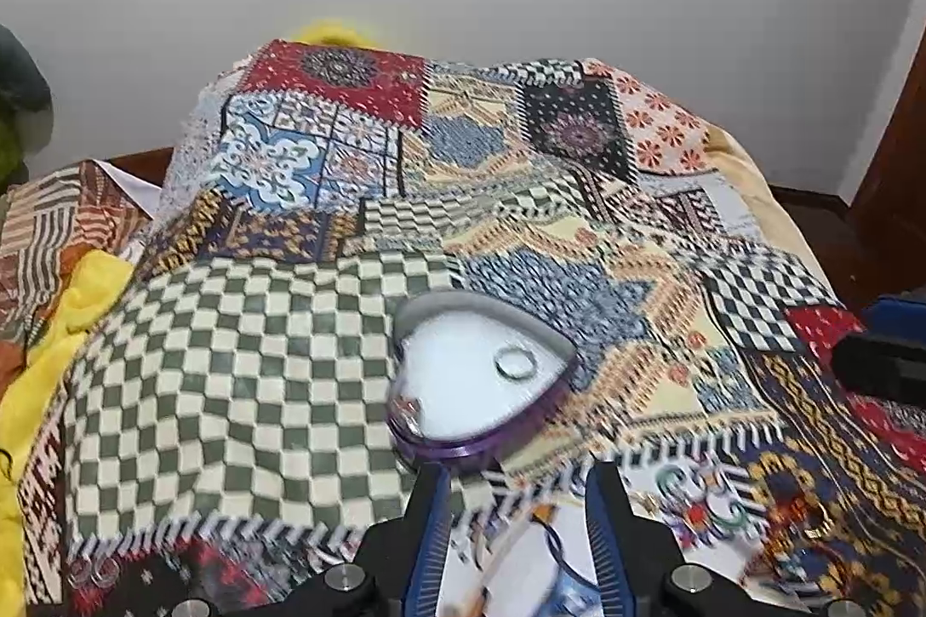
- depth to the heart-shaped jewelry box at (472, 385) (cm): 26.2
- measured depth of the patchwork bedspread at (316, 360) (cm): 28.1
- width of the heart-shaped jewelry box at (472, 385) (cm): 8.7
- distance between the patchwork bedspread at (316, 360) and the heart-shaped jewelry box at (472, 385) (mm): 94
